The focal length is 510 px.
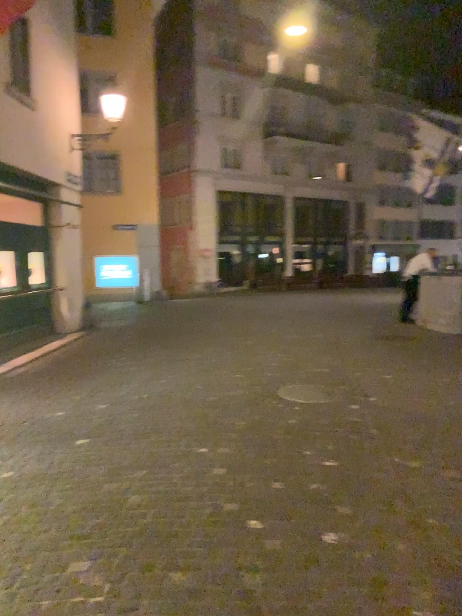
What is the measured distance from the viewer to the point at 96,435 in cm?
443

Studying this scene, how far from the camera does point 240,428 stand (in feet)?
14.7

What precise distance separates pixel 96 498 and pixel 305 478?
140 cm

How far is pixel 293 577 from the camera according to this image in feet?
8.09

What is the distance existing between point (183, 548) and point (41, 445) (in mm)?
2111

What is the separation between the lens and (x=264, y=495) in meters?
3.27

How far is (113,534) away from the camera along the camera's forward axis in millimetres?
2846

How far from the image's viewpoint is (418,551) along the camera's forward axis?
8.85 ft

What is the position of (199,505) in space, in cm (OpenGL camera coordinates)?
(-19, -126, -315)

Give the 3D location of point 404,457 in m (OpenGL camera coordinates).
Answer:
(1.33, -1.19, -3.90)

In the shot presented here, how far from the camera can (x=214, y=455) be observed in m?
3.93

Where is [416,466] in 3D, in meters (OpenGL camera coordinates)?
(1.36, -1.21, -3.73)

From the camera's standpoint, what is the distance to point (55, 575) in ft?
8.21

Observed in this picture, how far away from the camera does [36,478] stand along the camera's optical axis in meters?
3.66
